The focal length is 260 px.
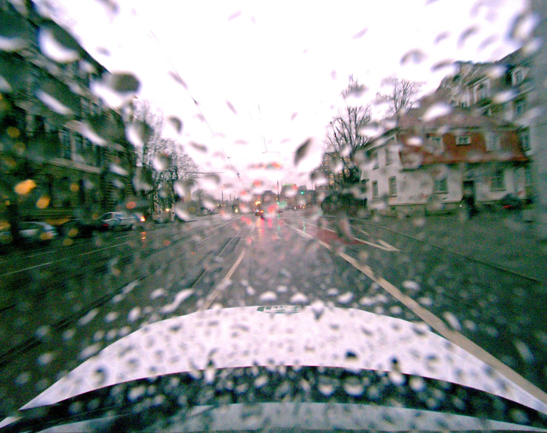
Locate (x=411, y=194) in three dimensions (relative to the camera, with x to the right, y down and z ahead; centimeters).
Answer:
(1234, -198, 2333)

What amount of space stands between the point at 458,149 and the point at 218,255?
82.8ft

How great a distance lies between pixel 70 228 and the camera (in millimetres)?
19747

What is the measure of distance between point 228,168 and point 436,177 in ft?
71.8

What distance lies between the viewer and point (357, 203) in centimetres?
3263

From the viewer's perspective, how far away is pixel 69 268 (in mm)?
7648

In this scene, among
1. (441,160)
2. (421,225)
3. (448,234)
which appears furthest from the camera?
(441,160)

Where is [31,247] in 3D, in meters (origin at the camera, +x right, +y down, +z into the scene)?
(-12.83, 1.60, 14.02)

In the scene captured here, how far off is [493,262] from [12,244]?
20.5m

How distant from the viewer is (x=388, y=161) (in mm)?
26523

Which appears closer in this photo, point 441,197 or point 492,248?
point 492,248

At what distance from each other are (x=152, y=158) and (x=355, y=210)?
2524 centimetres

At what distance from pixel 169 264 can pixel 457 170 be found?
2586 centimetres

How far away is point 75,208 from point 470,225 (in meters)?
33.2

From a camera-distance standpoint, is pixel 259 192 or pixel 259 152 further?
pixel 259 192

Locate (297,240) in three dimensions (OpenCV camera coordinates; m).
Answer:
(1.09, 1.03, 11.60)

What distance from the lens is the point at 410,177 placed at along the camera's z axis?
23295 millimetres

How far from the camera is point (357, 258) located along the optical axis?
7.65 m

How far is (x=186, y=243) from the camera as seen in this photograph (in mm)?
12437

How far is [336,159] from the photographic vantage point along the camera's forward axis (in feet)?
139

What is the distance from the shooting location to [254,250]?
30.6 feet

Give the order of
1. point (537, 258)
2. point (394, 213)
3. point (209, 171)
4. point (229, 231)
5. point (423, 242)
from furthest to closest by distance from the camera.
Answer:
point (209, 171) > point (394, 213) > point (229, 231) > point (423, 242) > point (537, 258)

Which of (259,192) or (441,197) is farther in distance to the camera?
(259,192)
